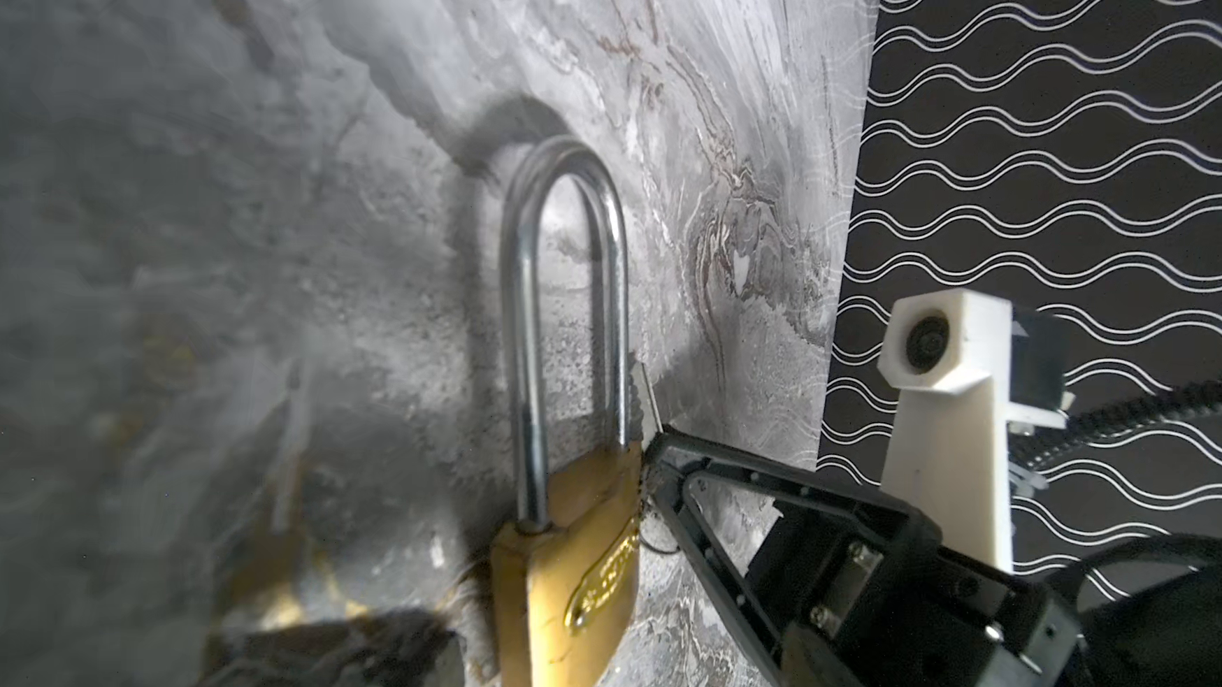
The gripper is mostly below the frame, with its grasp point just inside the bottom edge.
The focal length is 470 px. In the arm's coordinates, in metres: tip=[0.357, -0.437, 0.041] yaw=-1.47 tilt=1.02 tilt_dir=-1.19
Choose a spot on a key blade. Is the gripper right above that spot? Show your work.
Key blade: pixel (644, 400)
Going straight down, the gripper lands at: (556, 632)
Error right in the image ≈ 0.063 m
Error up in the image ≈ 0.034 m
Image right, in the arm's axes = (cos(yaw), sin(yaw)) = (cos(-1.47), sin(-1.47)) = (0.101, -0.995)
Image up, in the arm's axes = (-sin(yaw), cos(yaw)) = (0.995, 0.101)
Move = error right * image right + error up * image up = 0.063 * (0.101, -0.995) + 0.034 * (0.995, 0.101) = (0.040, -0.059) m
Target = tip + move = (0.357, -0.437) + (0.040, -0.059) = (0.397, -0.496) m
Length of the move = sqrt(0.040^2 + (-0.059)^2) = 0.071 m
Lined up (within 0.02 m)? 0.071 >= 0.02, so no
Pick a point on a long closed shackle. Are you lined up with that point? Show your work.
Long closed shackle: pixel (567, 305)
Going straight down, the gripper lands at: (556, 632)
Error right in the image ≈ 0.024 m
Error up in the image ≈ 0.064 m
Image right, in the arm's axes = (cos(yaw), sin(yaw)) = (cos(-1.47), sin(-1.47)) = (0.101, -0.995)
Image up, in the arm's axes = (-sin(yaw), cos(yaw)) = (0.995, 0.101)
Move = error right * image right + error up * image up = 0.024 * (0.101, -0.995) + 0.064 * (0.995, 0.101) = (0.066, -0.017) m
Target = tip + move = (0.357, -0.437) + (0.066, -0.017) = (0.423, -0.454) m
Length of the move = sqrt(0.066^2 + (-0.017)^2) = 0.068 m
Lined up (within 0.02 m)? 0.068 >= 0.02, so no
